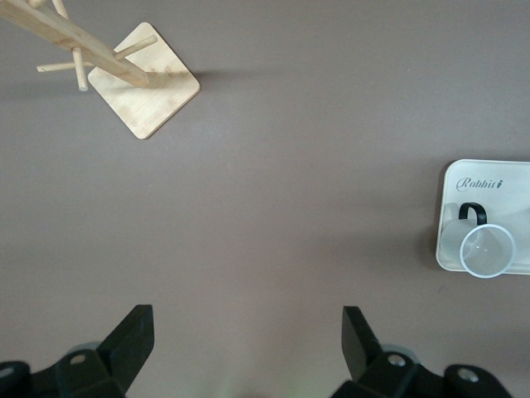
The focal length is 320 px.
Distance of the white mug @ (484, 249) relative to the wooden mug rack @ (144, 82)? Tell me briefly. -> ~0.712 m
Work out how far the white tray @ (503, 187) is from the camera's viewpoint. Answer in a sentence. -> The depth is 0.618 m.
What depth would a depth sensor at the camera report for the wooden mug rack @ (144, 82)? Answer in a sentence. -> The wooden mug rack @ (144, 82) sits about 0.590 m away.
